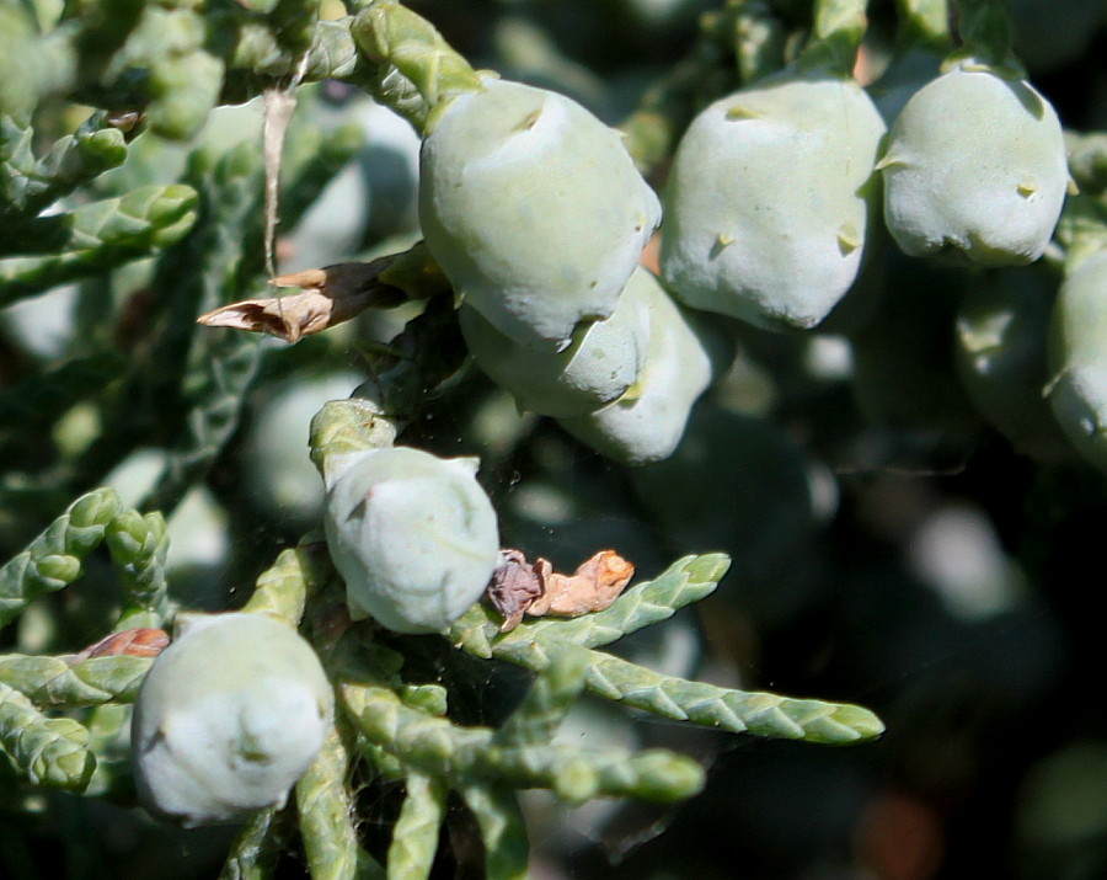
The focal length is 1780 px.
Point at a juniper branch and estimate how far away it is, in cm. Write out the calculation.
Location: (707, 698)
Endpoints: (493, 650), (877, 735)
Apparent size = √((877 - 493)² + (735 - 650)²) = 393 px
True size ≈ 1.4 cm
Depth = focal length · true size / apparent size = 1780 · 1.4 / 393 = 6.3 cm
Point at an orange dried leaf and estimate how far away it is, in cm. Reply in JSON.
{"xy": [582, 586], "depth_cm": 6.4}
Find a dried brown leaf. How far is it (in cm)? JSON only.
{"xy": [310, 302], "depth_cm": 6.4}
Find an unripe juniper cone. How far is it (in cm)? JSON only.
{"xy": [533, 211], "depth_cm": 5.5}
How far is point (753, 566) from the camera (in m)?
0.082
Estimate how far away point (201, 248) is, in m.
0.083
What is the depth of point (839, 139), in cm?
6.6
